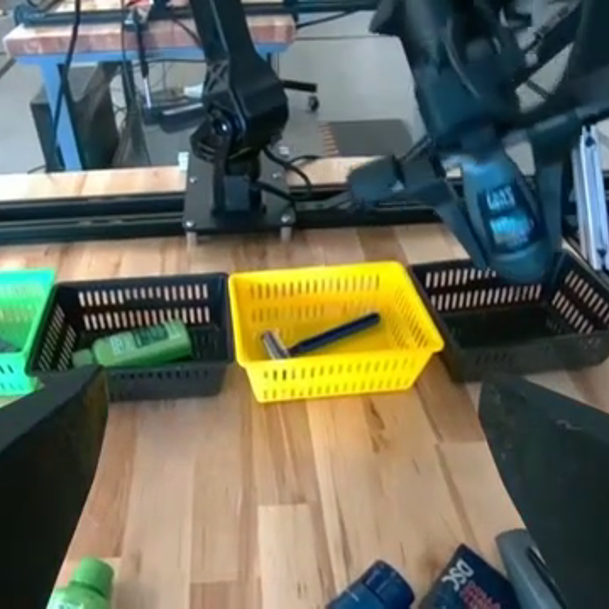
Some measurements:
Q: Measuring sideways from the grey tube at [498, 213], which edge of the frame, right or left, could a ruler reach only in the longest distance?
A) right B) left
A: B) left
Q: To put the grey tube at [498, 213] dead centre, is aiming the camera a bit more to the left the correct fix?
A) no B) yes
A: A) no
